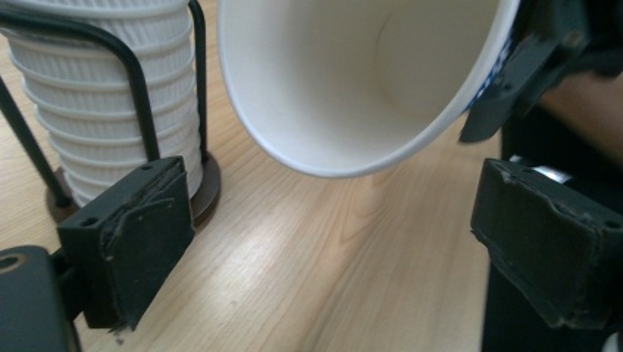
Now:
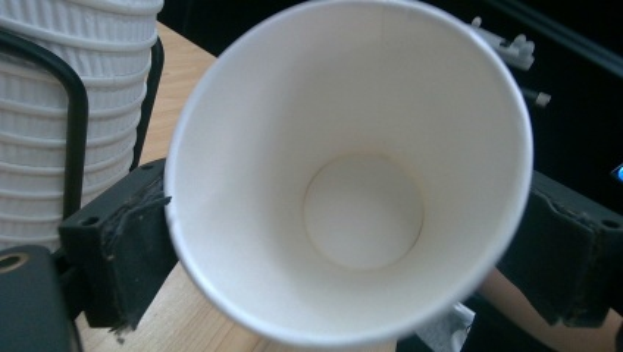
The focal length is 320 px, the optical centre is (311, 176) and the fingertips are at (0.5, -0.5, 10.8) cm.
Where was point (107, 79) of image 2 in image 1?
[154, 46]
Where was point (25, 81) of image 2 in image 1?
[91, 62]
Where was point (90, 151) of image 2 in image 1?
[158, 118]
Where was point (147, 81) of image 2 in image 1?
[194, 43]
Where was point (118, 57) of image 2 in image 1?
[158, 22]
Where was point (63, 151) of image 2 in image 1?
[136, 122]
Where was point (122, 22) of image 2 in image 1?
out of view
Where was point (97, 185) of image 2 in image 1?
[173, 149]
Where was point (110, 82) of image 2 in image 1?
[158, 48]
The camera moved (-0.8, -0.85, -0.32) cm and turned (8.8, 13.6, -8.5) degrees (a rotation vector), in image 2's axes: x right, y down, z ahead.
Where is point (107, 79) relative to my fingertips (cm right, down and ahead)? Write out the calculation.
In image 1: (154, 46)
Lens distortion: small
Without the rotation = (154, 46) rotated by (-8.8, -13.6, 8.5) degrees = (80, 56)
Shift in x = 80 − 107 = -27 px
Pixels from centre = 80 − 311 = -231 px
Depth = (focal length × move right − pixels from centre × move ahead) / shift = (320 × (-0.8) − (-231) × (-0.32)) / (-27) = (-256 − 73.92) / (-27) = -329.92 / (-27) = 12.2 cm
Right of the camera = (x − centre x) × depth / focal length = (107 − 311) × 12.2 / 320 = -7.8 cm
Down from the camera = (y − centre y) × depth / focal length = (79 − 176) × 12.2 / 320 = -3.7 cm
Offset = (right, down, depth) − fingertips = (-7.8, -3.7, 12.2) − (0.5, -0.5, 10.8) = (-8.3, -3.2, 1.4) cm
Would closing now pinch that exact spot? no
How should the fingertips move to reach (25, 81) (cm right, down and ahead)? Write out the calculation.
In image 1: (91, 62)
Lens distortion: small
Without the rotation = (91, 62) rotated by (-8.8, -13.6, 8.5) degrees = (-6, 55)
Shift in x = -6 − 25 = -31 px
Pixels from centre = -6 − 311 = -317 px
Depth = (focal length × move right − pixels from centre × move ahead) / shift = (320 × (-0.8) − (-317) × (-0.32)) / (-31) = (-256 − 101.44) / (-31) = -357.44 / (-31) = 11.5 cm
Right of the camera = (x − centre x) × depth / focal length = (25 − 311) × 11.5 / 320 = -10.3 cm
Down from the camera = (y − centre y) × depth / focal length = (81 − 176) × 11.5 / 320 = -3.4 cm
Offset = (right, down, depth) − fingertips = (-10.3, -3.4, 11.5) − (0.5, -0.5, 10.8) = (-10.8, -2.9, 0.7) cm
Would closing now pinch that exact spot? no
